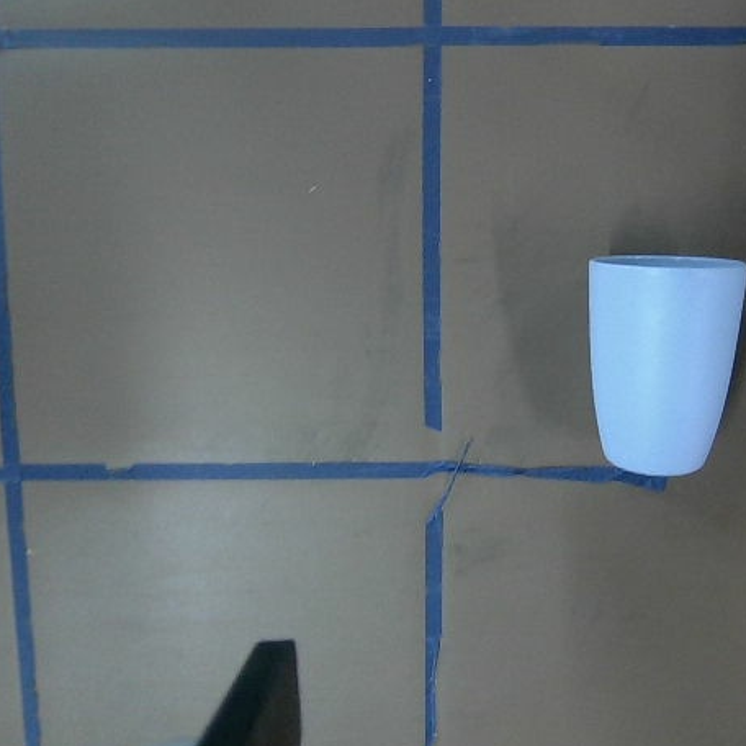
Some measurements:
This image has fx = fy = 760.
In the gripper's own frame, what is the left/right and up/down move toward the cup near (x=661, y=311)?
[A] right by 8 cm, up by 7 cm
[B] right by 8 cm, down by 7 cm
[C] left by 8 cm, up by 7 cm
[D] left by 8 cm, down by 7 cm
=> A
What depth does the camera see the cup near (x=661, y=311) at?
[A] 36 cm
[B] 74 cm
[C] 150 cm
=> A
